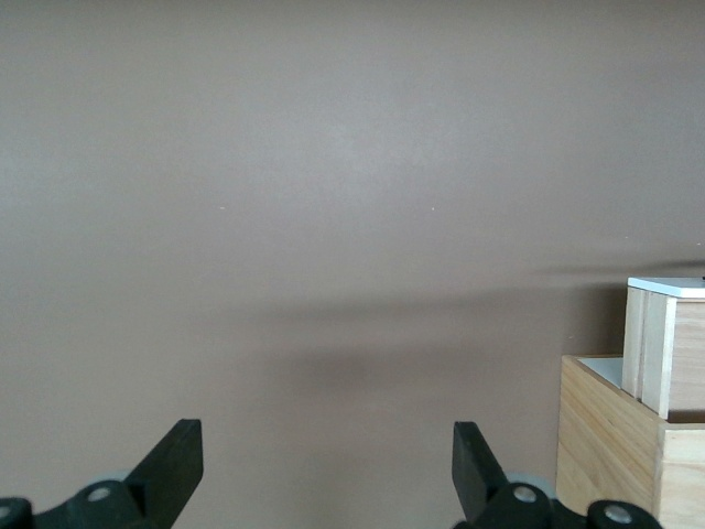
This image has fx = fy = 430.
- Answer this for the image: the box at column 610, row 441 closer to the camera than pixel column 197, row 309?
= yes
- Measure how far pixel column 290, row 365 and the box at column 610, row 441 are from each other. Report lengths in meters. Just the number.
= 0.396
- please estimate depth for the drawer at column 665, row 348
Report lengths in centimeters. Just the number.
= 41.0
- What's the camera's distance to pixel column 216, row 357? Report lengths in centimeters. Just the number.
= 59.2
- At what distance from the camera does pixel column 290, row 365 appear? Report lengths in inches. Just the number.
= 23.3
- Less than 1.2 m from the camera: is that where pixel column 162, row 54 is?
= yes
